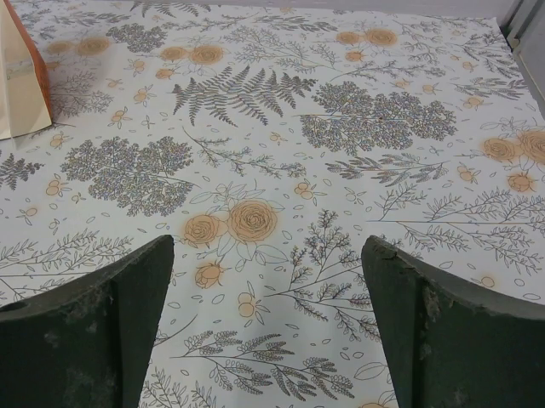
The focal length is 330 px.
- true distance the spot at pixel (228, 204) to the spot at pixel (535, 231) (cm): 24.5
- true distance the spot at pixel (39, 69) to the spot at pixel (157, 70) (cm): 11.5
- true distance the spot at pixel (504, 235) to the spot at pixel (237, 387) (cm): 22.9
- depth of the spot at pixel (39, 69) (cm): 33.4
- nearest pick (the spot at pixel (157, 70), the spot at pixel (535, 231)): spot at pixel (535, 231)
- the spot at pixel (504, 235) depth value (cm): 25.9
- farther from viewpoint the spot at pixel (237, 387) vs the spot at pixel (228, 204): spot at pixel (228, 204)
